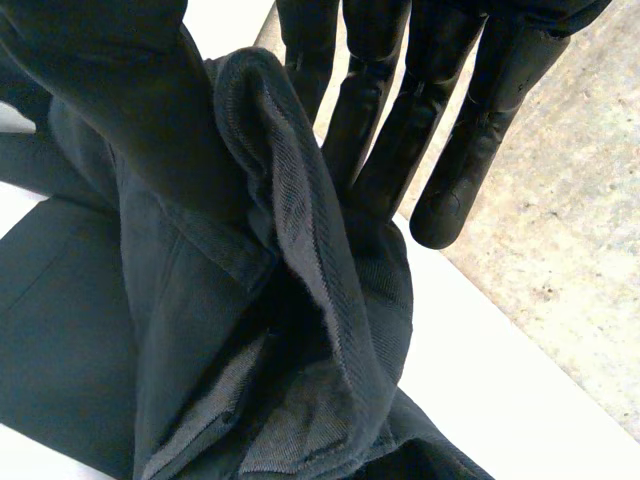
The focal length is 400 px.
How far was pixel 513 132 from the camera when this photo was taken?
0.610 m

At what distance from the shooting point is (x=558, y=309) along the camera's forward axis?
1.948ft

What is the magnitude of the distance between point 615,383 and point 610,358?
3.6 cm

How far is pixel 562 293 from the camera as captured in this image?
1.935 feet

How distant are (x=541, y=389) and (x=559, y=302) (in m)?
0.141

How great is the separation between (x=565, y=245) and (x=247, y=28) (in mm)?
745

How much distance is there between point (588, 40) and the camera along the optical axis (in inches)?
21.49

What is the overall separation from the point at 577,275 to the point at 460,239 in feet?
0.580

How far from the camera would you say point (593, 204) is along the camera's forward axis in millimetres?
559

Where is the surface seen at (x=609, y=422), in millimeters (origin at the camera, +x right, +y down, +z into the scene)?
(416, 264, 555)

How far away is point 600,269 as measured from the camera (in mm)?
559

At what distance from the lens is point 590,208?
56.0 centimetres

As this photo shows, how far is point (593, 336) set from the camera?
1.872 ft

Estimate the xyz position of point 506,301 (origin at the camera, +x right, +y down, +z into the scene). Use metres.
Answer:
(0.308, 0.105, 0.636)

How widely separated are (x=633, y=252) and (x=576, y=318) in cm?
12.0

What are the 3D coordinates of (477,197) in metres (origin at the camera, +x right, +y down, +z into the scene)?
(0.266, -0.065, 0.649)

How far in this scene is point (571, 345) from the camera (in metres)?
0.588

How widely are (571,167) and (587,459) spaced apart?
38.6 centimetres
